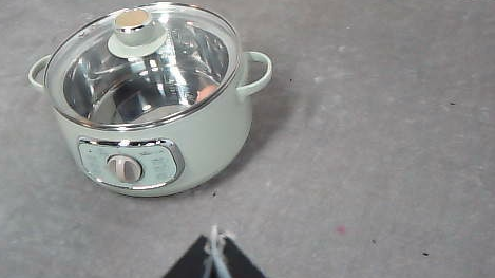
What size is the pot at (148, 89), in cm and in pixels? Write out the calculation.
Physical size ~ 23.5 cm
Edges: (68, 147), (240, 49)
Size in pixels = sqrt((240 - 68)**2 + (147 - 49)**2) = 198 px
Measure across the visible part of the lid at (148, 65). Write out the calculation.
Physical size ~ 23.5 cm
Edges: (45, 87), (237, 47)
Size in pixels = sqrt((237 - 45)**2 + (87 - 47)**2) = 196 px
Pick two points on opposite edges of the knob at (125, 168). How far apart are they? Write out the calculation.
Physical size ~ 4.0 cm
Edges: (112, 155), (137, 180)
Size in pixels = sqrt((137 - 112)**2 + (180 - 155)**2) = 35 px
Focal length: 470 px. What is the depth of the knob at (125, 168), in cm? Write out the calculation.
Depth = focal length * physical size / size in pixels = 470 * 4.0 / 35 = 53.7 cm
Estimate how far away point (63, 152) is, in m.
0.68
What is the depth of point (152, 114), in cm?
67.8
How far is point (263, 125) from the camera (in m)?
0.67
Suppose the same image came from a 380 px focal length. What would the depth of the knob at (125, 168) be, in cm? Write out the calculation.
Depth = focal length * physical size / size in pixels = 380 * 4.0 / 35 = 43.4 cm
